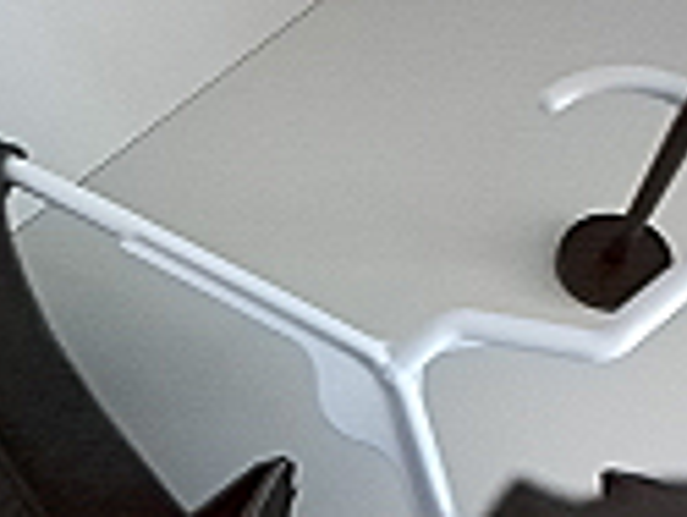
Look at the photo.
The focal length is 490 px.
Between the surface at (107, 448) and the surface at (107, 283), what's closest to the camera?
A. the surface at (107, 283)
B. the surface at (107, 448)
B.
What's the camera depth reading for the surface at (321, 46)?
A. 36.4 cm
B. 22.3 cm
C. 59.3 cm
A.
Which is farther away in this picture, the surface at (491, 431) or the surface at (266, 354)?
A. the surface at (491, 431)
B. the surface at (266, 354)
B.
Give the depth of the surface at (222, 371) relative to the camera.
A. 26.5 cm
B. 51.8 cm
A.
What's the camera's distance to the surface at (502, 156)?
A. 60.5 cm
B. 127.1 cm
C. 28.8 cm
C.
